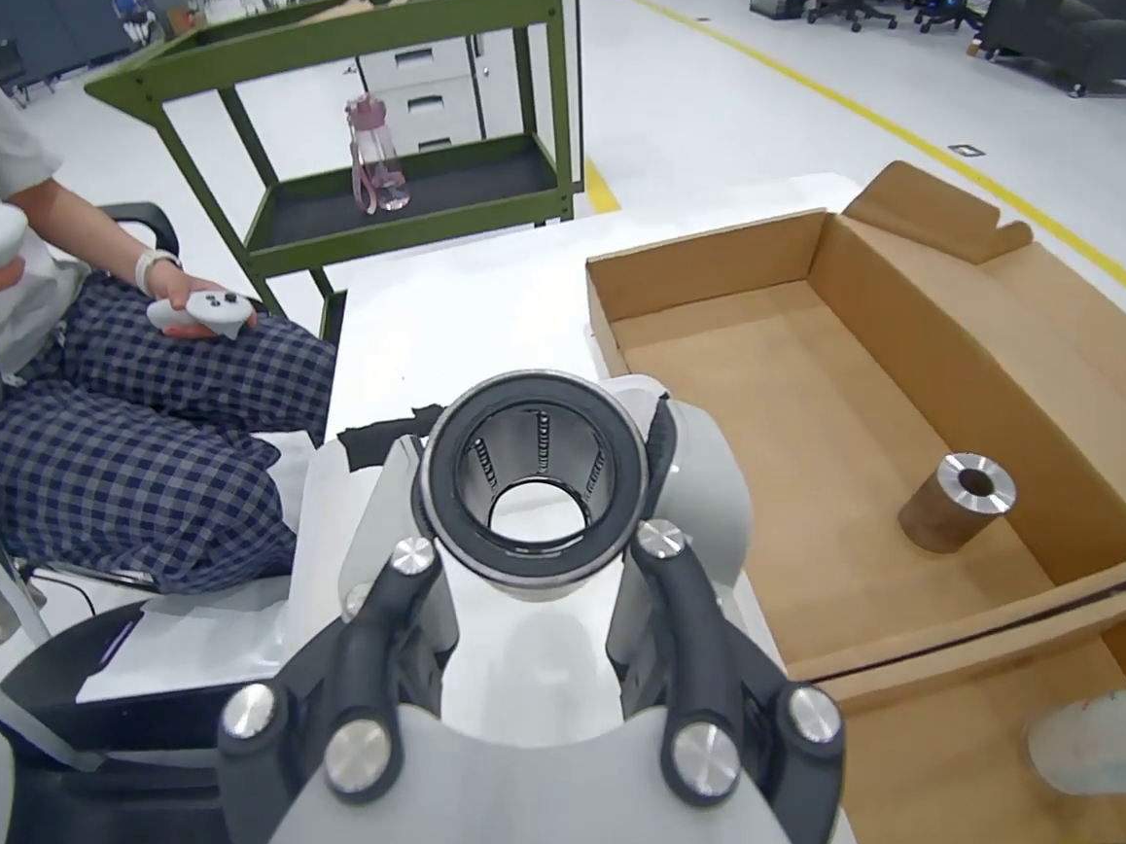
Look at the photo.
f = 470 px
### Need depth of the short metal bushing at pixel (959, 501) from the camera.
Seen from the camera, the short metal bushing at pixel (959, 501) lies at a depth of 22.7 cm.

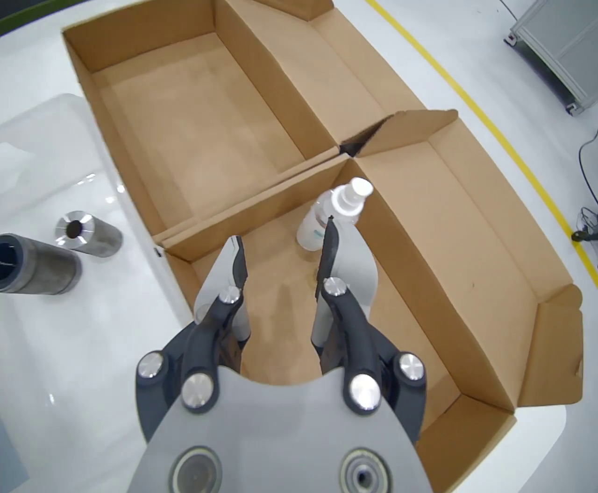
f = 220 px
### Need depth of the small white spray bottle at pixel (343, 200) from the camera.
Seen from the camera, the small white spray bottle at pixel (343, 200) lies at a depth of 16.5 cm.

